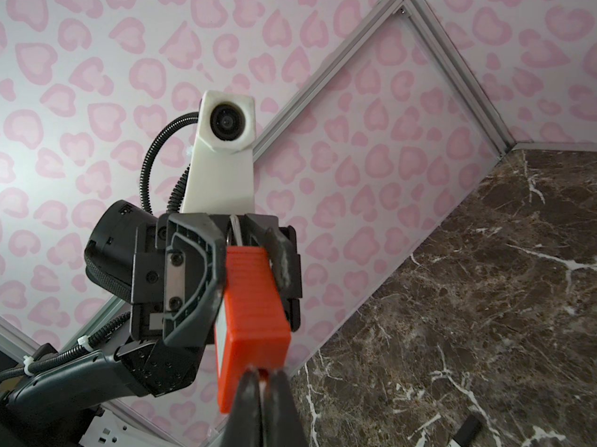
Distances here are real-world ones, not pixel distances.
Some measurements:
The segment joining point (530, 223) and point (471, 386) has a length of 27.8 cm.
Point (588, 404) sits 38.2 cm from the camera.
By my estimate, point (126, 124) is 58.6 cm from the camera.
